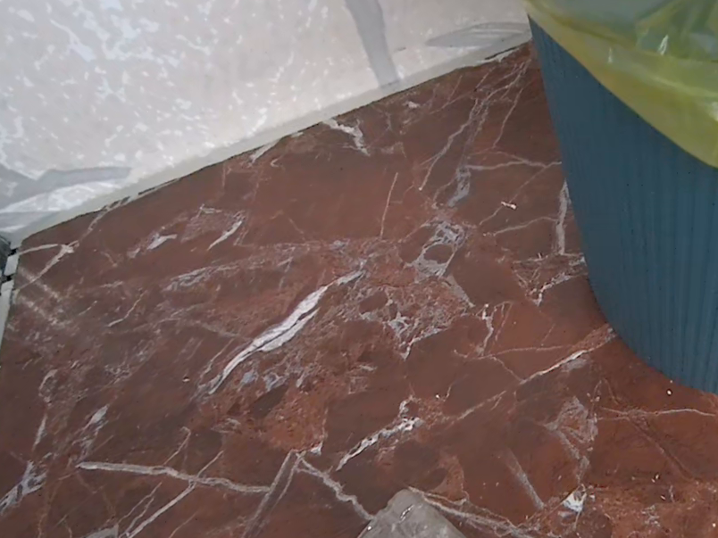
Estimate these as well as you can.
| the spot at x=680, y=67 distance from viewpoint | 14 centimeters |
| further back: the spot at x=649, y=453 or the spot at x=571, y=288 | The spot at x=571, y=288 |
| nearest pick (the spot at x=594, y=79, the spot at x=380, y=39) | The spot at x=594, y=79 |
| more distant of the spot at x=517, y=351 / the spot at x=709, y=205 | The spot at x=517, y=351 |
| 3D dist the spot at x=517, y=351 to the spot at x=680, y=67 | 22 centimeters |
